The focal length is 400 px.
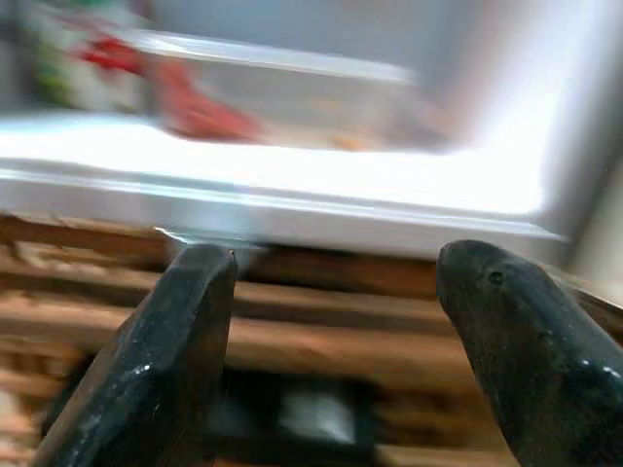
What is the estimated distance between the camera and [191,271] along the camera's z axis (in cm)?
7.6

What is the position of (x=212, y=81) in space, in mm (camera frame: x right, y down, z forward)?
(-67, -99, 257)

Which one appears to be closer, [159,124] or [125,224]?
[125,224]

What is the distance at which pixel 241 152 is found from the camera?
251mm

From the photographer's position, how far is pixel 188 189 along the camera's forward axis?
0.213m

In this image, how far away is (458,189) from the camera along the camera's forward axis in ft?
0.736

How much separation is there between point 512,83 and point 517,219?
9.2 centimetres

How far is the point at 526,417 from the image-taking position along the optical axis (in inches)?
2.66

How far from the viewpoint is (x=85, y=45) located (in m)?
0.283

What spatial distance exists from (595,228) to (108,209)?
0.247m

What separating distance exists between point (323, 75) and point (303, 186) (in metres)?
0.095

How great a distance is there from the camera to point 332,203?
0.217m

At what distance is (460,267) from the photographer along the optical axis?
3.47 inches

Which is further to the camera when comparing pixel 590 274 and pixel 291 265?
pixel 291 265

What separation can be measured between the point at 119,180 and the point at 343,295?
5.30 inches

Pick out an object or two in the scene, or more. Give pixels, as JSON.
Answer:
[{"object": "clear tub", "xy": [292, 92]}]

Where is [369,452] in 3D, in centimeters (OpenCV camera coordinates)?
(4.2, 16.8, 29.4)

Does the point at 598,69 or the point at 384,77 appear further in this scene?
the point at 384,77
